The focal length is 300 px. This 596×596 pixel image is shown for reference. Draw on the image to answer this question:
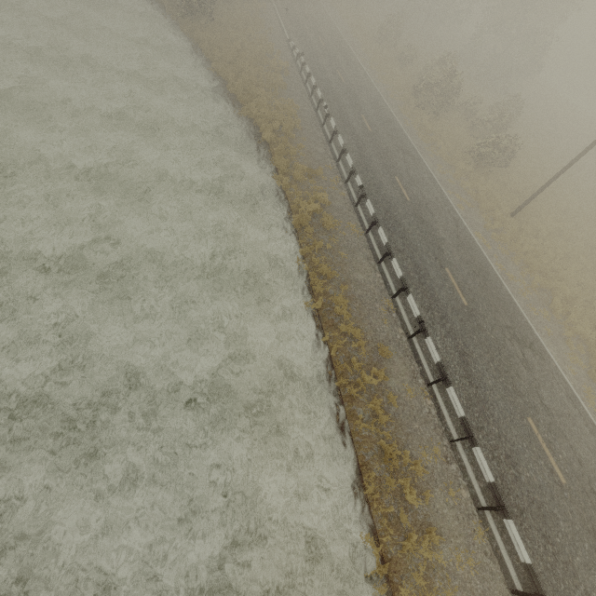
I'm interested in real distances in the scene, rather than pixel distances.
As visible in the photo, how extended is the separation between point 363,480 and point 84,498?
7.83 metres

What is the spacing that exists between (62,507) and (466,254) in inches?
764

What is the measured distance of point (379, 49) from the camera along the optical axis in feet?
110

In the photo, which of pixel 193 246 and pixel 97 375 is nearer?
pixel 97 375

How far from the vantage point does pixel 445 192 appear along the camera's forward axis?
20.0 metres

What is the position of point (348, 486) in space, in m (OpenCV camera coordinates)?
(1.60, 5.93, 9.38)

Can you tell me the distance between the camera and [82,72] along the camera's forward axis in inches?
697

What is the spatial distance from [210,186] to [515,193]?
22054mm

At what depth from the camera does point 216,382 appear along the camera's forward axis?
1021cm

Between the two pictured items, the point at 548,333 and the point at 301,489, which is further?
the point at 548,333

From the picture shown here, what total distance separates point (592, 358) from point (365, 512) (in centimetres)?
1411

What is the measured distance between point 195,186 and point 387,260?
34.0 feet

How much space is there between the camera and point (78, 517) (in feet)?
24.8

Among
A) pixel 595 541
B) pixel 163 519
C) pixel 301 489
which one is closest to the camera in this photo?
pixel 163 519

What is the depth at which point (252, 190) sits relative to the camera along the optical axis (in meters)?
15.9

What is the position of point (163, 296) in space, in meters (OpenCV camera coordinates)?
(-5.16, -0.05, 11.42)

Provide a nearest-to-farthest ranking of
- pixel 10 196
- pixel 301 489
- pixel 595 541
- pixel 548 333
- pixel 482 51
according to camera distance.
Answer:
pixel 301 489 < pixel 595 541 < pixel 10 196 < pixel 548 333 < pixel 482 51

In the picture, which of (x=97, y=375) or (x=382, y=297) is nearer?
(x=97, y=375)

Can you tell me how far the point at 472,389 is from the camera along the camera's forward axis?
11.8 metres

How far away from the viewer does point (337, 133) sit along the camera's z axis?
18953 millimetres

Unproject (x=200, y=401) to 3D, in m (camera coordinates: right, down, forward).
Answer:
(-3.18, 3.39, 9.74)
